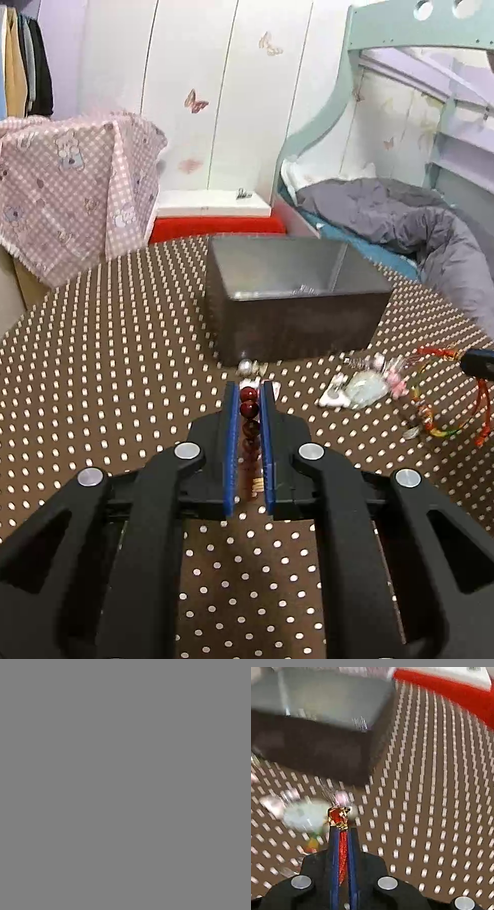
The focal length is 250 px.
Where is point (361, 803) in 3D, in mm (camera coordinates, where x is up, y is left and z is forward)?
(-13, 9, 214)

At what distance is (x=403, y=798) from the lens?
8.71 inches

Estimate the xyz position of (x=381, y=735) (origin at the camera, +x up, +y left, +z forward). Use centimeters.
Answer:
(4.9, -0.9, 22.6)

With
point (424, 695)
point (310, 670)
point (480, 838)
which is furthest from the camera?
point (424, 695)

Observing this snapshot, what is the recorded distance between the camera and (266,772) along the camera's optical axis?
22.9cm

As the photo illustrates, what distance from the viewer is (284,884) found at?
76 millimetres

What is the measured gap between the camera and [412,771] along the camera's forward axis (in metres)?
0.24

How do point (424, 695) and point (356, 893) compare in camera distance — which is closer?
point (356, 893)

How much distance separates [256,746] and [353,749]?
107 mm

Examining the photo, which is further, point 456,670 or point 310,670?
point 456,670

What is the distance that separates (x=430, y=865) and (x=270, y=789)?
0.15 m

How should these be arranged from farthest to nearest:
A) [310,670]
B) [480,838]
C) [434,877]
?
[310,670] > [480,838] > [434,877]

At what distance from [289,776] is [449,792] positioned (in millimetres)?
154

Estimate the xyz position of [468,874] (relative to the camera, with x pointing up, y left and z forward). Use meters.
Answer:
(-0.067, -0.076, 0.174)

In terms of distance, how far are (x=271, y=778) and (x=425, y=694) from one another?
0.835ft

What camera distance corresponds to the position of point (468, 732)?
0.29 m

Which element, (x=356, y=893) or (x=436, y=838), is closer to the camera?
(x=356, y=893)

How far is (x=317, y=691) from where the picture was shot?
208 millimetres

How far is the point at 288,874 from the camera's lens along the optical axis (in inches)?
6.50

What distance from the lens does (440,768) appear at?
9.80 inches

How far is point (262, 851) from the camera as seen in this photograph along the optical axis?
0.573 feet
